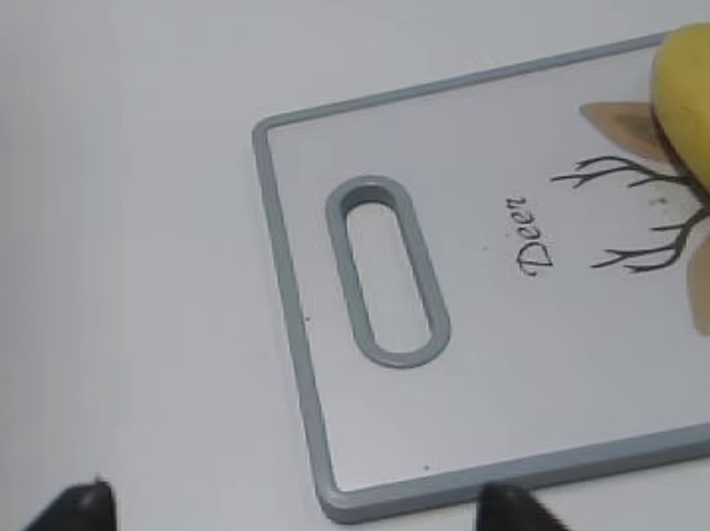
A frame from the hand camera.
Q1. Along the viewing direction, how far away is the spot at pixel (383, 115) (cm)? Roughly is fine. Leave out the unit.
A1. 48

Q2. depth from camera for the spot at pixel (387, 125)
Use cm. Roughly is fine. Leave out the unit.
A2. 47

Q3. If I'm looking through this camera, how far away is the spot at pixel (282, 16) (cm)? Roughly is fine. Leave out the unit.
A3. 54

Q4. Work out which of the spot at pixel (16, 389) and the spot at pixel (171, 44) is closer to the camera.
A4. spot at pixel (16, 389)

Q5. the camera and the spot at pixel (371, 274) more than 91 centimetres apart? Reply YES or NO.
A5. NO

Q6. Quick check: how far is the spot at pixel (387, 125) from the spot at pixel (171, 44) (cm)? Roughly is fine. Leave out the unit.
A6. 15

